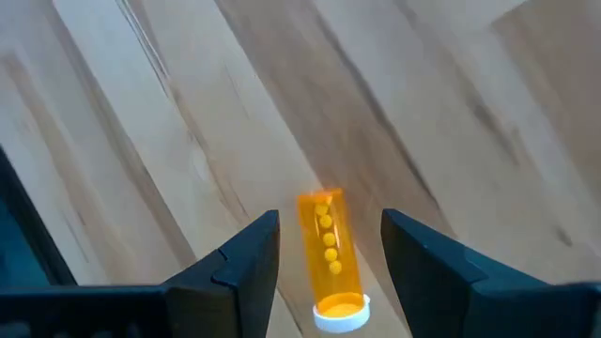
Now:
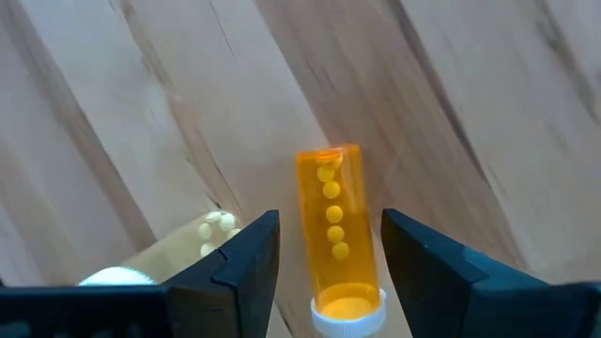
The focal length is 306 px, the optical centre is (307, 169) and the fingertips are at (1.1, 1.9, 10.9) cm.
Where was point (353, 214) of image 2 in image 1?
[343, 239]
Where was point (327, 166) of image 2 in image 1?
[322, 204]
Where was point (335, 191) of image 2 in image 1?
[329, 222]
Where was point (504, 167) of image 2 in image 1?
[454, 201]
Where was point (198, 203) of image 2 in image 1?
[229, 233]
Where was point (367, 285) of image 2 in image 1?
[355, 293]
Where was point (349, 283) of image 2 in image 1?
[342, 292]
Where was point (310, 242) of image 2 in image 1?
[310, 260]
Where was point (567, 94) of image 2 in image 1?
[494, 148]
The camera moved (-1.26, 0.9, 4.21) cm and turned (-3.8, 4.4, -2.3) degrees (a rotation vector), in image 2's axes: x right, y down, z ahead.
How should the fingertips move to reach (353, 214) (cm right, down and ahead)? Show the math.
Same point in image 1: (343, 239)
Lens distortion: small
Without the rotation = (343, 239) rotated by (3.8, -4.4, 2.3) degrees = (317, 218)
Disparity in x = 317 - 353 = -36 px
Pixels from centre = 317 - 307 = 10 px
Depth = (focal length * move right - pixels from centre * move ahead) / disparity = (306 * (-1.26) - 10 * 4.21) / (-36) = (-385.56 - 42.1) / (-36) = -427.66 / (-36) = 11.9 cm
Right of the camera = (x - centre x) * depth / focal length = (353 - 307) * 11.9 / 306 = 1.8 cm
Down from the camera = (y - centre y) * depth / focal length = (214 - 169) * 11.9 / 306 = 1.8 cm
From the fingertips = (right, down, depth) - fingertips = (1.8, 1.8, 11.9) - (1.1, 1.9, 10.9) = (0.7, -0.1, 1.0) cm
Would closing now pinch that exact spot? maybe
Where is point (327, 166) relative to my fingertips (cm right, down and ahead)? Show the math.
Same point in image 1: (322, 204)
Lens distortion: small
Without the rotation = (322, 204) rotated by (3.8, -4.4, 2.3) degrees = (297, 184)
Disparity in x = 297 - 327 = -30 px
Pixels from centre = 297 - 307 = -10 px
Depth = (focal length * move right - pixels from centre * move ahead) / disparity = (306 * (-1.26) - (-10) * 4.21) / (-30) = (-385.56 - (-42.1)) / (-30) = -343.46 / (-30) = 11.4 cm
Right of the camera = (x - centre x) * depth / focal length = (327 - 307) * 11.4 / 306 = 0.7 cm
Down from the camera = (y - centre y) * depth / focal length = (166 - 169) * 11.4 / 306 = -0.1 cm
From the fingertips = (right, down, depth) - fingertips = (0.7, -0.1, 11.4) - (1.1, 1.9, 10.9) = (-0.4, -2.0, 0.5) cm
Would closing now pinch that exact spot? maybe
